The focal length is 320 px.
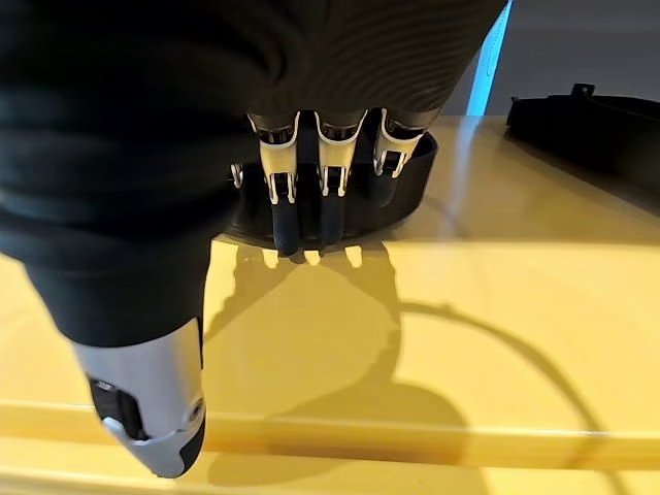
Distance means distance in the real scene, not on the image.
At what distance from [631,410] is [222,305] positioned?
16.3cm

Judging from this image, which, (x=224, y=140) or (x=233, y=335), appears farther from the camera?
(x=233, y=335)

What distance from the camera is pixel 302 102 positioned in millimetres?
83

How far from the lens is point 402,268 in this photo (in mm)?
175

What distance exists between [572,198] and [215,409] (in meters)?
0.30

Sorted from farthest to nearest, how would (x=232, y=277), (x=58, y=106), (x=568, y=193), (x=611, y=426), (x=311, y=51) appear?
(x=568, y=193), (x=232, y=277), (x=611, y=426), (x=311, y=51), (x=58, y=106)

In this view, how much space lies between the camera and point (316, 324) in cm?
14.3

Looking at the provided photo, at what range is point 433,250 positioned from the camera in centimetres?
19.0

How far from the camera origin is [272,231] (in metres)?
0.18

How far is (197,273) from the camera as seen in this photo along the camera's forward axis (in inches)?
2.48

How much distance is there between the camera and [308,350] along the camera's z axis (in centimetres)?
13.3

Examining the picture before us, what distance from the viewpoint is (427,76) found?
0.08 metres

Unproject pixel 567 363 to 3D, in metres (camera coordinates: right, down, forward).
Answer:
(0.101, 0.040, 0.130)

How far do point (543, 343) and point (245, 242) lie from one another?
154mm

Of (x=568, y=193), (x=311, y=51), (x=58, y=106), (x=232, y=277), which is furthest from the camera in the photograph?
(x=568, y=193)

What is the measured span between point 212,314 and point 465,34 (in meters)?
0.13

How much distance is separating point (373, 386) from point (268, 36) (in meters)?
0.11

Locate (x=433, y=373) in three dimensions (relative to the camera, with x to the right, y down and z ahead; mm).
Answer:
(46, 42, 125)

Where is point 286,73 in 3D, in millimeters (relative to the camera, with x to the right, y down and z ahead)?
(-6, -38, 66)

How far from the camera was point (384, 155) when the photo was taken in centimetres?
14.2

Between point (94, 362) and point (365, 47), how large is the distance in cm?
8.2

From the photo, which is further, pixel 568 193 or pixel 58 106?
pixel 568 193
